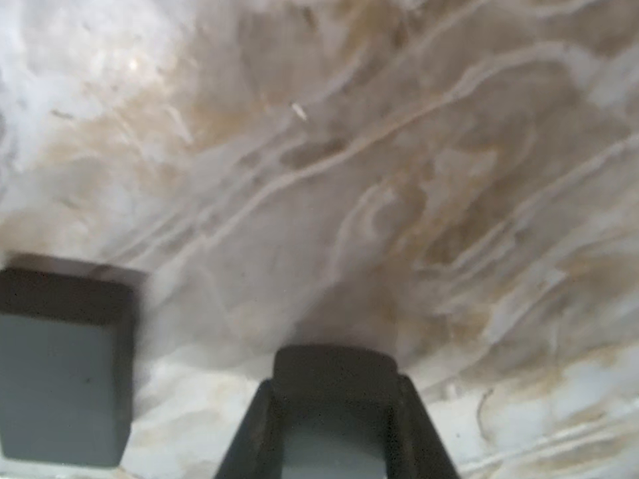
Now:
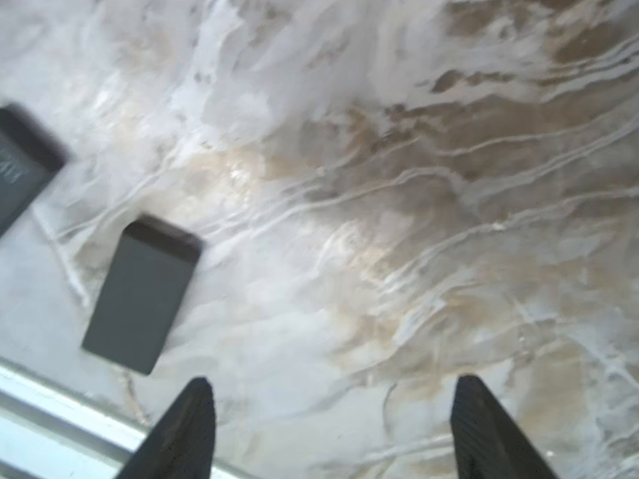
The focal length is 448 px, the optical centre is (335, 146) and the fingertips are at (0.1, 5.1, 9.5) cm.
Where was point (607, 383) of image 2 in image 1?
out of view
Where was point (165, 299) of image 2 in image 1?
[94, 380]
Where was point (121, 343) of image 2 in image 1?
[57, 445]
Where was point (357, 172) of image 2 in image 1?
[372, 93]
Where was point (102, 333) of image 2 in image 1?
[22, 436]
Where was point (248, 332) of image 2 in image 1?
[250, 372]
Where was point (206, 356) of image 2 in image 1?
[200, 410]
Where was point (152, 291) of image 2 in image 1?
[67, 374]
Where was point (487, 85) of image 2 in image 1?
out of view
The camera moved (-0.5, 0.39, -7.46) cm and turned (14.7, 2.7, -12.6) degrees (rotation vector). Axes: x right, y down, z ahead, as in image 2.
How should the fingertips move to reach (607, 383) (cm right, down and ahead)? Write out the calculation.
Same point in image 1: out of view, so can't triangulate
Depth by eye ~ 16.3 cm
Right of the camera ~ 9.9 cm
Down from the camera ~ 8.0 cm
Offset = (right, down, depth) - fingertips = (9.9, 8.0, 16.3) - (0.1, 5.1, 9.5) = (9.8, 2.9, 6.8) cm
If I closed now, would that point be between the fingertips? no
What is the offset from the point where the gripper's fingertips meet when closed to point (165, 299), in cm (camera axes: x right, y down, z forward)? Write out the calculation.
Same point in image 1: (94, 380)
Lens distortion: small
Corrected for the turn = (94, 380) rotated by (-14.7, -2.7, 12.6) degrees = (-51, 484)
Parallax in x = -51 - 165 = -216 px
Pixels from centre = -51 - 335 = -386 px
Depth = (focal length * move right - pixels from centre * move ahead) / parallax = (448 * (-0.5) - (-386) * (-7.46)) / (-216) = (-224 - 2879.56) / (-216) = -3103.56 / (-216) = 14.4 cm
Right of the camera ~ -5.5 cm
Down from the camera ~ 4.6 cm
Offset = (right, down, depth) - fingertips = (-5.5, 4.6, 14.4) - (0.1, 5.1, 9.5) = (-5.6, -0.5, 4.9) cm
If I closed now, would that point be between the fingertips? no
